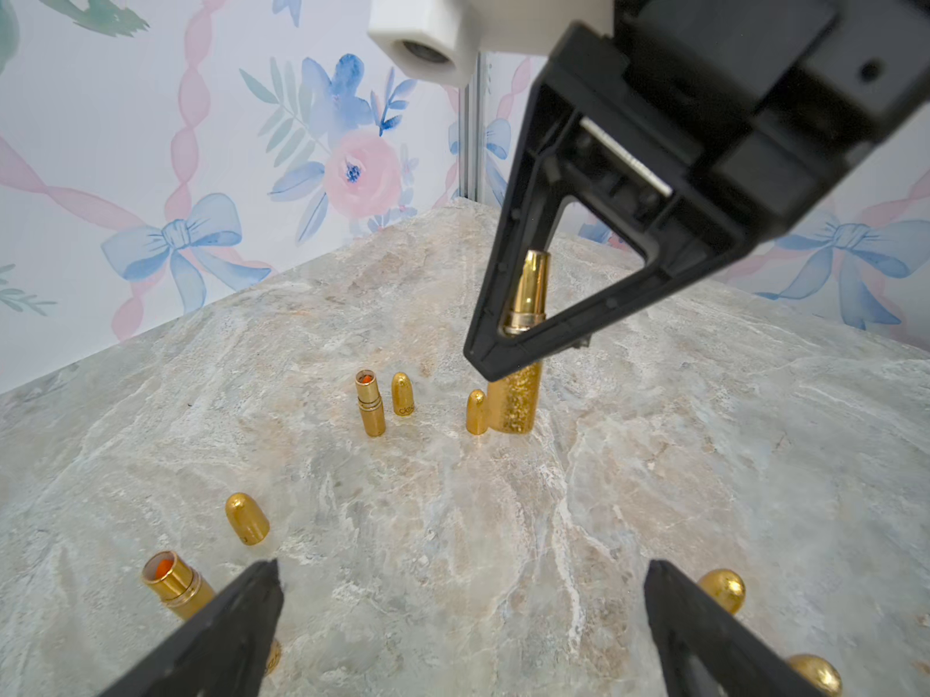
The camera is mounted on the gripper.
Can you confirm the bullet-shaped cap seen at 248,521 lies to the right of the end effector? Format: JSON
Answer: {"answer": false}
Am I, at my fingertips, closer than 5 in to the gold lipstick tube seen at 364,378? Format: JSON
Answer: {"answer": false}
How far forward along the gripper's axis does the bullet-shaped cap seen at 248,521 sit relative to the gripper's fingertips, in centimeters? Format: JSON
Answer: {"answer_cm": 12.5}
